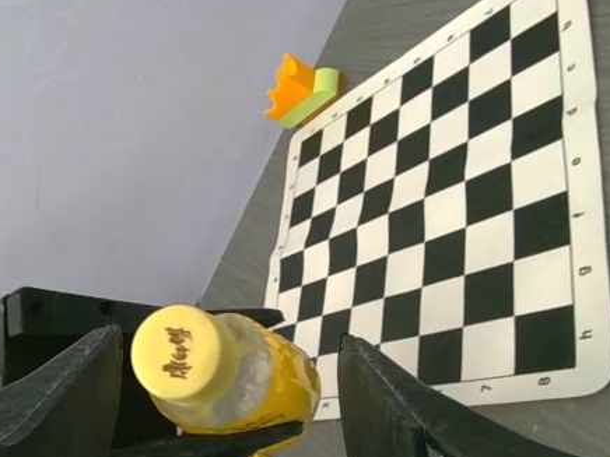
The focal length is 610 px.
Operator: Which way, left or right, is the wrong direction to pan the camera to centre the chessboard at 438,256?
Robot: left
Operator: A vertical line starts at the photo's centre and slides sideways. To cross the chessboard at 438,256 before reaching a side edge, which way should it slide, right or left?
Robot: right
